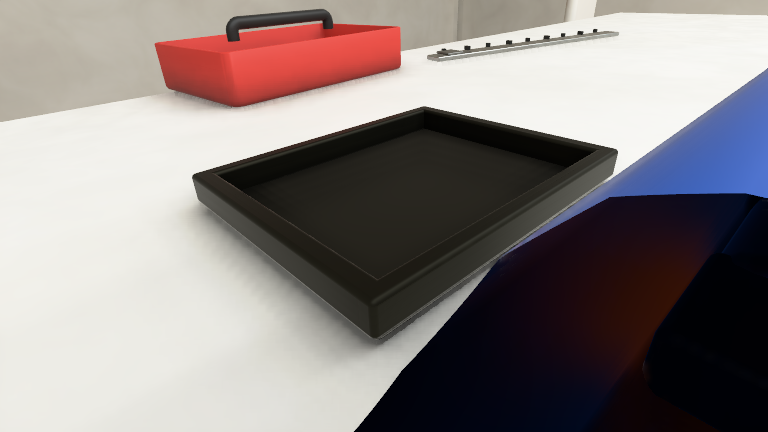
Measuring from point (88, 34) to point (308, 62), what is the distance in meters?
2.976

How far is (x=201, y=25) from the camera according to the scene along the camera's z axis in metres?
3.014

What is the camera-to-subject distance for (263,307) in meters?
0.136

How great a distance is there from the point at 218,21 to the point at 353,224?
11.323 feet

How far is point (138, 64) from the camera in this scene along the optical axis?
9.299ft

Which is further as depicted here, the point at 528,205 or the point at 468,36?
the point at 468,36

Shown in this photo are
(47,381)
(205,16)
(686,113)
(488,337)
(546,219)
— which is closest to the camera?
(488,337)

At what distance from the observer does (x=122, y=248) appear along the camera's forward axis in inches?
6.71

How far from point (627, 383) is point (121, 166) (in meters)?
0.273

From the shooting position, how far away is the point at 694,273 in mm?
82

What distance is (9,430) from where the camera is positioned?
10.1cm

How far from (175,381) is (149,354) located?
0.015 metres

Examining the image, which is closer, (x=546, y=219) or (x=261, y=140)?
(x=546, y=219)

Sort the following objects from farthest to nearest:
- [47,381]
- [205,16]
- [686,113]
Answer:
[205,16] → [686,113] → [47,381]

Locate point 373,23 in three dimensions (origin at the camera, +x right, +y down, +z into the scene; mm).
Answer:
(-99, -1821, 4012)

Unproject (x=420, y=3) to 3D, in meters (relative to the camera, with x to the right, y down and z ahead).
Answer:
(0.372, -2.166, 4.323)

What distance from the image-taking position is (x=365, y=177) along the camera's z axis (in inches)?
8.22

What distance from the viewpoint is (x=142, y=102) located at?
1.287ft

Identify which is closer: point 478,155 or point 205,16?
point 478,155

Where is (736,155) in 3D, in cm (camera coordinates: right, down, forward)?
(1.6, -0.3, 1.9)

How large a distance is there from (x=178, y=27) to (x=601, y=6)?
3.421 metres

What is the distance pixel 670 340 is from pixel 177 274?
0.148 m

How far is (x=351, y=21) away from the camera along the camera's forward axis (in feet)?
12.603
